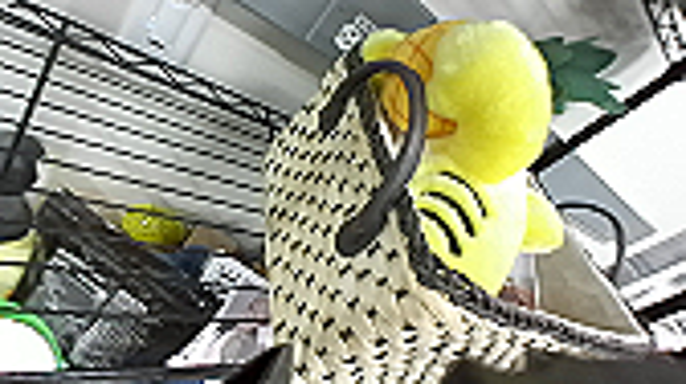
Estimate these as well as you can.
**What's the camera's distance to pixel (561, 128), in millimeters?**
I'd say 789mm.

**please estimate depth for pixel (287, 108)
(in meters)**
Close to 0.603m.

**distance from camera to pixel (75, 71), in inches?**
It's about 20.2in away.

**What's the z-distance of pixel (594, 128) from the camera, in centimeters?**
Looks like 63.5cm.

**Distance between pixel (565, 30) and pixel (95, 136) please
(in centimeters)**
Looks like 78.1cm.

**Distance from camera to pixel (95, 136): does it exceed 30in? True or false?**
false

